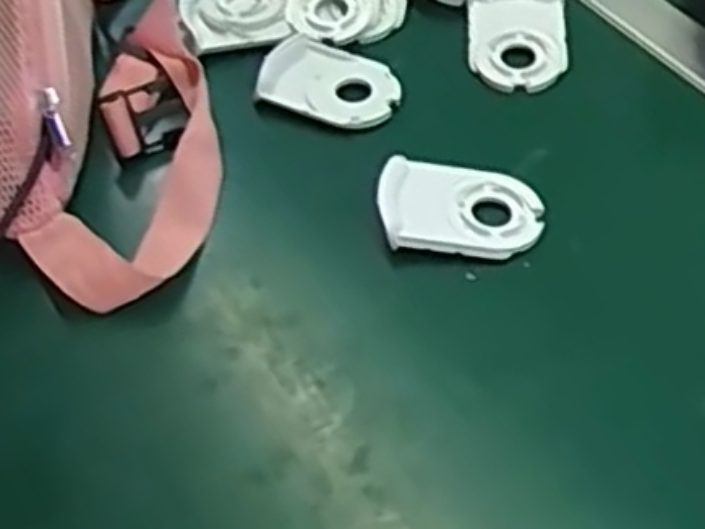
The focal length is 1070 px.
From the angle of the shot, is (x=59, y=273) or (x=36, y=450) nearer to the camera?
(x=36, y=450)

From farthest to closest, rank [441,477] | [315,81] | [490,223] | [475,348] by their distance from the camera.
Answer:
[315,81], [490,223], [475,348], [441,477]

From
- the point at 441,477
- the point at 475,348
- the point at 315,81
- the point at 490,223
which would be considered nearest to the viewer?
the point at 441,477

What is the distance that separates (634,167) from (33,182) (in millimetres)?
321

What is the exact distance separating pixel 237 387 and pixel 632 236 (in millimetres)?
216

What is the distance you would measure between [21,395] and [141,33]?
0.792ft

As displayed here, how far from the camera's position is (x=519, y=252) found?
544 millimetres

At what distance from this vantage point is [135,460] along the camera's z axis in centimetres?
46.1

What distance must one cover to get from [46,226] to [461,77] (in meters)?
0.262

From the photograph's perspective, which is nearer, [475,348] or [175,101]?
[475,348]

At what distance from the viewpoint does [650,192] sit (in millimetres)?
571

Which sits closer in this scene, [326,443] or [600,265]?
[326,443]

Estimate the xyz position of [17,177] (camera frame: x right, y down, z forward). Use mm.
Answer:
(-170, -44, 544)

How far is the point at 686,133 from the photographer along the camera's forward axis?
0.600m

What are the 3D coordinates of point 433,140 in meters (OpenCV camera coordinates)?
(0.045, -0.069, 0.595)

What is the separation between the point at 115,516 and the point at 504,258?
22.6 cm

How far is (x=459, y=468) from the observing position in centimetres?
46.3

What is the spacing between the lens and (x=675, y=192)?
570 millimetres

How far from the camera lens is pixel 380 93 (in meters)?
0.623

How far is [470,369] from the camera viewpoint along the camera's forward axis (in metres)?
0.498

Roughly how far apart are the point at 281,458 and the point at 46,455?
10.0cm

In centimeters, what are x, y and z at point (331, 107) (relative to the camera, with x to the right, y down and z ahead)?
(-1.2, -9.1, 61.7)

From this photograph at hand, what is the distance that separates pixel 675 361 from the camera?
498 millimetres
